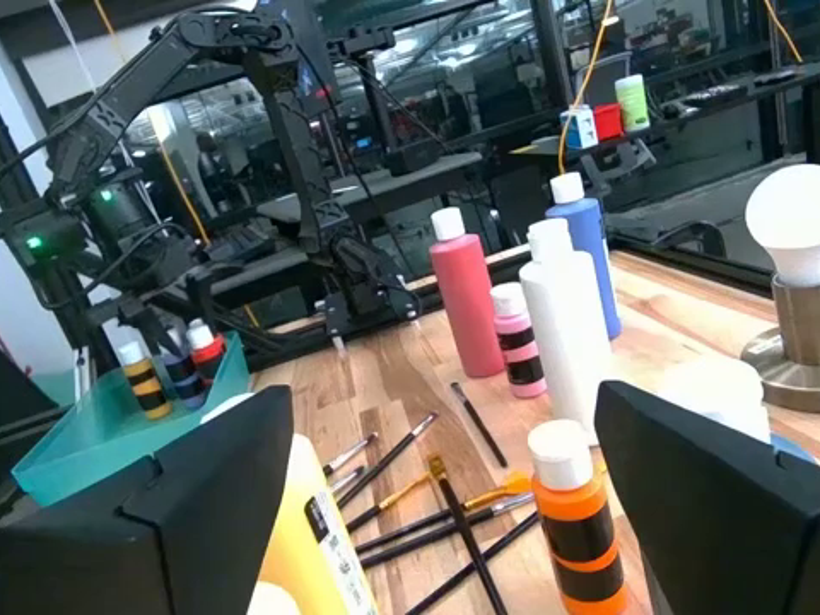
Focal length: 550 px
Advising a photographer using on-camera flash on two matching objects: which risks being underexposed, the orange-and-black striped bottle at pixel (568, 484) or the pink bottle at pixel (456, 257)? the pink bottle
With a dark bar growing down from the image's top, would the orange-and-black striped bottle at pixel (568, 484) stay uncovered longer than the pink bottle at pixel (456, 257)? yes
Suppose the image is rotated 180 degrees. Which of the magenta paint bottle at pixel (518, 351) or the orange-and-black striped bottle at pixel (568, 484) would end up nearer the top edge? the orange-and-black striped bottle
